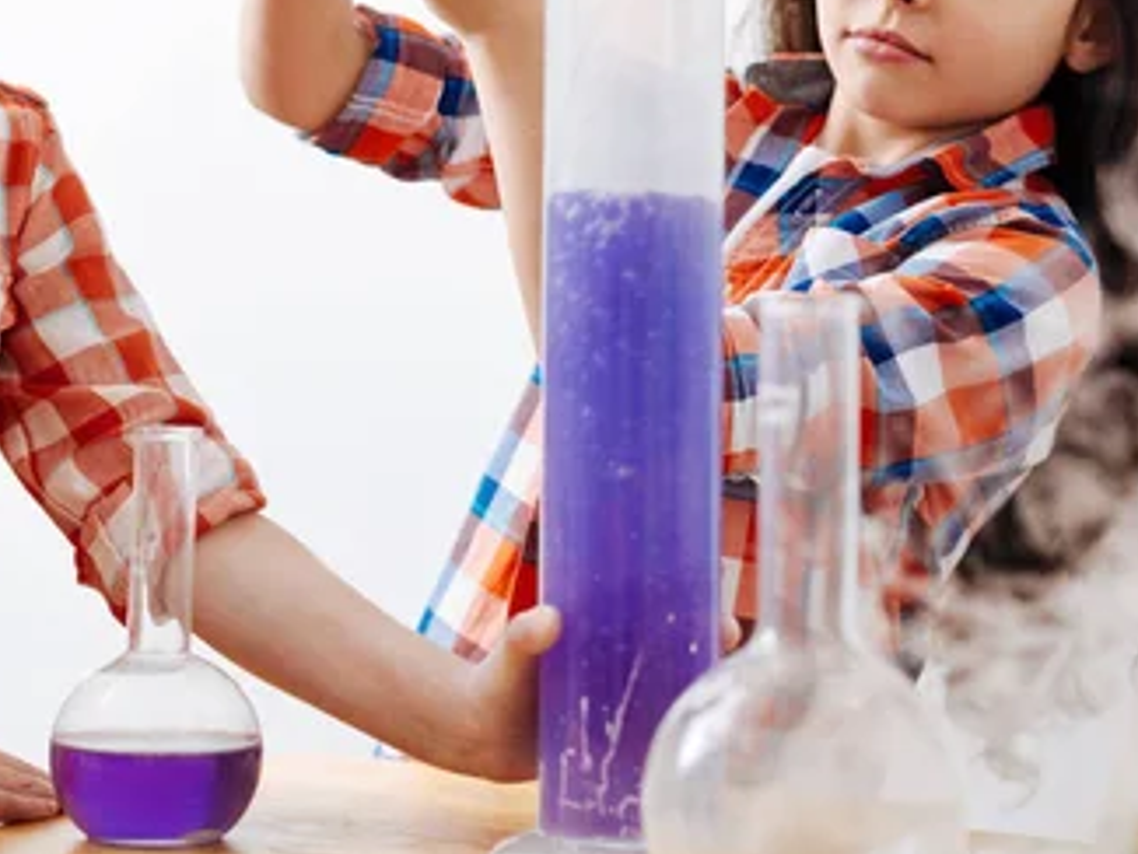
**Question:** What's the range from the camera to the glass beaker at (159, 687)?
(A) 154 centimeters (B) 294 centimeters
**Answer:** A

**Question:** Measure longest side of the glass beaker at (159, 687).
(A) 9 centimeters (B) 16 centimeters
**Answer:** B

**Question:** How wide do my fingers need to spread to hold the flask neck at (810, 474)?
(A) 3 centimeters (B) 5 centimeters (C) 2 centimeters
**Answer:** A

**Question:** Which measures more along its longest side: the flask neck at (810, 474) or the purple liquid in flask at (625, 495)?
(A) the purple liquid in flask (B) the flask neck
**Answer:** A

